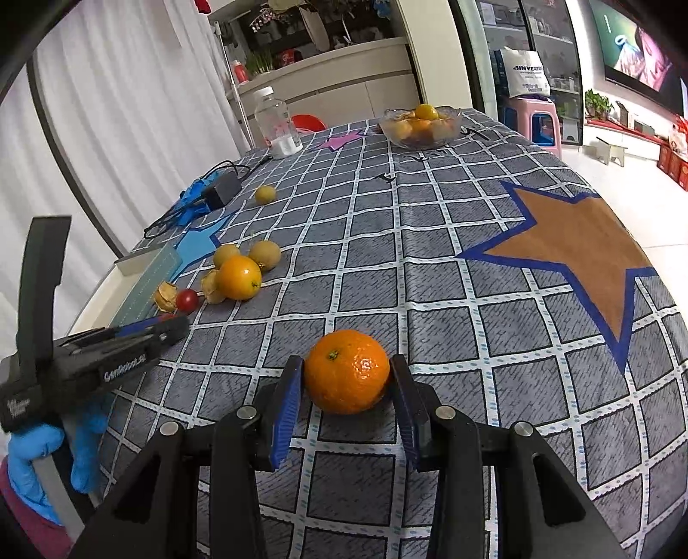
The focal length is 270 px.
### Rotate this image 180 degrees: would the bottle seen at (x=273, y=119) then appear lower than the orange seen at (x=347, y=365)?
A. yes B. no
A

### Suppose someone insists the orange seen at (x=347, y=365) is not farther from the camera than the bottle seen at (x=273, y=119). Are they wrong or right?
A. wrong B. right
B

